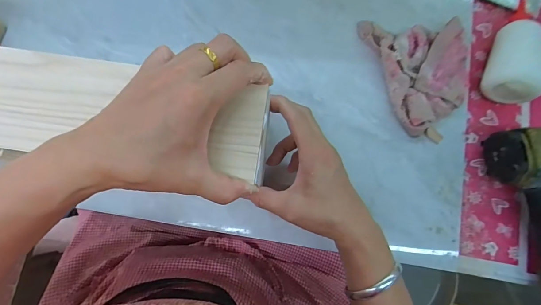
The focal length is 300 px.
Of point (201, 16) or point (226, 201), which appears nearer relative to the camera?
point (226, 201)

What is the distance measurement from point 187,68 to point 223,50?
0.104ft

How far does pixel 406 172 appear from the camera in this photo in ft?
1.256

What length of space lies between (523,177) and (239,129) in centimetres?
32.7

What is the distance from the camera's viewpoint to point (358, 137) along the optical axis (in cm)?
39.1

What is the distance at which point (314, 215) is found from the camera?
0.283 meters

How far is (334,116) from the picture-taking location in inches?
15.44

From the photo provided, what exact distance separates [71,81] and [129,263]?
0.820 ft

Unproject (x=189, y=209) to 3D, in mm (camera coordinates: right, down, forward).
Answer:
(-101, 71, 379)

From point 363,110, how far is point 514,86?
179 millimetres

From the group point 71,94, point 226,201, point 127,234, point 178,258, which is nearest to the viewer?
point 226,201

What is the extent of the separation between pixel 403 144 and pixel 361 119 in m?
0.062

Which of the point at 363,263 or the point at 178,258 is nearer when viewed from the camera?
the point at 363,263

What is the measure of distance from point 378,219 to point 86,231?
43.9cm

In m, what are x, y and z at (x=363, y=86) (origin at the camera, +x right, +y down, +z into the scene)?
(0.121, -0.086, 0.395)

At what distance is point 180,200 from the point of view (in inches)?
14.95

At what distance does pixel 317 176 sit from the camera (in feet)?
0.925

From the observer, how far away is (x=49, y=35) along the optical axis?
1.381 ft

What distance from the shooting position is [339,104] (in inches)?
15.50

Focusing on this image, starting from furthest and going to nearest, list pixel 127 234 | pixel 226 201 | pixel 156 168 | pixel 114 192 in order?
pixel 127 234
pixel 114 192
pixel 226 201
pixel 156 168

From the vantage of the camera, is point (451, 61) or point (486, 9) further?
point (486, 9)

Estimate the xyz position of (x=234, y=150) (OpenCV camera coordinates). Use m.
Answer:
(-0.030, -0.002, 0.254)

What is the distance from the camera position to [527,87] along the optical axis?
36.1 centimetres
